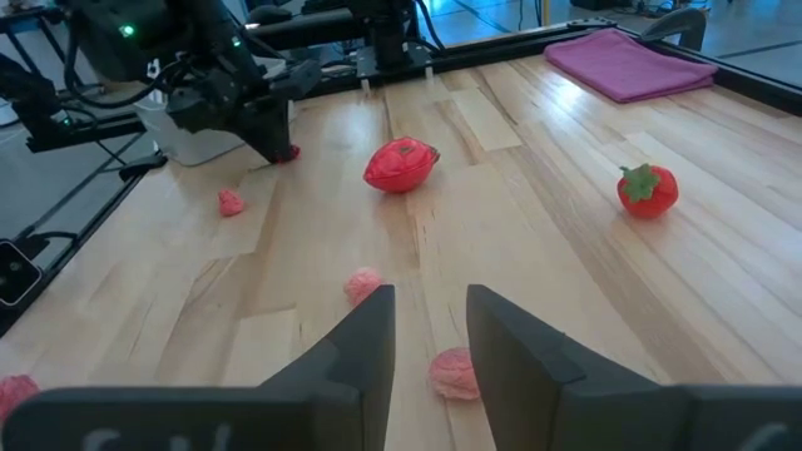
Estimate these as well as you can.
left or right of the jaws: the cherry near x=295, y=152 left
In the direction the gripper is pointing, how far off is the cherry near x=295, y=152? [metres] 0.414 m
